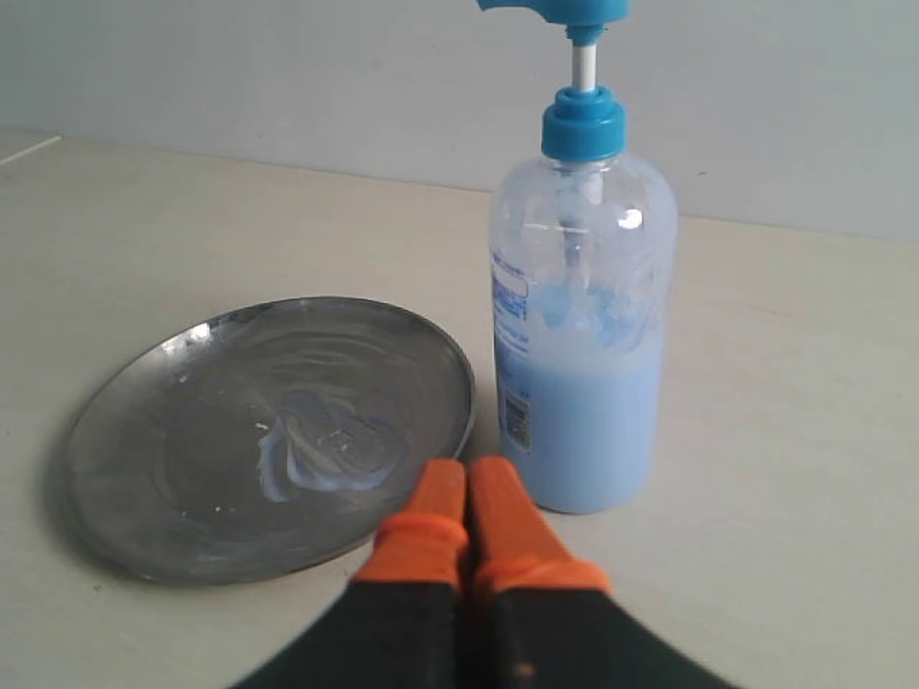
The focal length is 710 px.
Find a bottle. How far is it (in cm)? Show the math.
Position in the image: (582, 323)
Edge pixels: (489, 259), (676, 250)
Span in the image = √((676 − 489)² + (259 − 250)²) = 187 px
Real span ≈ 8.6 cm
Depth = focal length × real span / span in the image = 710 × 8.6 / 187 = 32.7 cm
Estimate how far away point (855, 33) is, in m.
0.531
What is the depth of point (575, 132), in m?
0.298
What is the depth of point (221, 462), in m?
0.447
